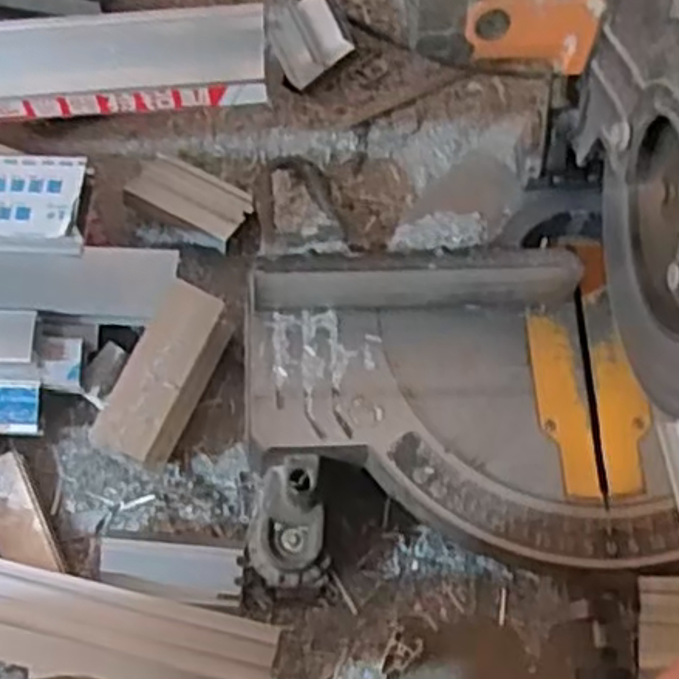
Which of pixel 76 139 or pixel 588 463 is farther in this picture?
pixel 76 139

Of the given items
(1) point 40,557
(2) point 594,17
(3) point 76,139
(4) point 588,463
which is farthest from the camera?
(3) point 76,139

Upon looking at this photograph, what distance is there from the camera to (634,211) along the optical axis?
57.0cm

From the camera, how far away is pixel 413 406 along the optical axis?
0.655m

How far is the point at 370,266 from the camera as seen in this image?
62.1cm

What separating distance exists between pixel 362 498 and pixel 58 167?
352mm

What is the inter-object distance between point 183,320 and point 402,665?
1.036 ft

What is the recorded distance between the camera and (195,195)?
2.691 feet

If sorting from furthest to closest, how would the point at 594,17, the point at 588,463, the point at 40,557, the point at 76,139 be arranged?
the point at 76,139 → the point at 40,557 → the point at 588,463 → the point at 594,17

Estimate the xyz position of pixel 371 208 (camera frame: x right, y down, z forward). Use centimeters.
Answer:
(3.0, -12.2, 86.2)

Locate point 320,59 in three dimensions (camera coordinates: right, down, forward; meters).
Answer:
(-0.018, -0.263, 0.873)

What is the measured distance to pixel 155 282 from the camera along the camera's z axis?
77.9 centimetres

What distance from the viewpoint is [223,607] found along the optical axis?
68.9cm

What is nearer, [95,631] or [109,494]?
[95,631]

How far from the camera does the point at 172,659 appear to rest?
0.676m

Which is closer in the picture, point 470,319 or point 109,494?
point 470,319

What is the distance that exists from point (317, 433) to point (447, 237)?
179 mm

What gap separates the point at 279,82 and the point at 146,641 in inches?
20.43

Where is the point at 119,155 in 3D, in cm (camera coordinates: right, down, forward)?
(-20.8, -17.4, 86.8)

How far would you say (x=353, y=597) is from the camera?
2.393 ft

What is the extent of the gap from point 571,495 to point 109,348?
15.54 inches

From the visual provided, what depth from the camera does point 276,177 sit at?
772 mm

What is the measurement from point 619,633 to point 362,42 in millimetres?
594
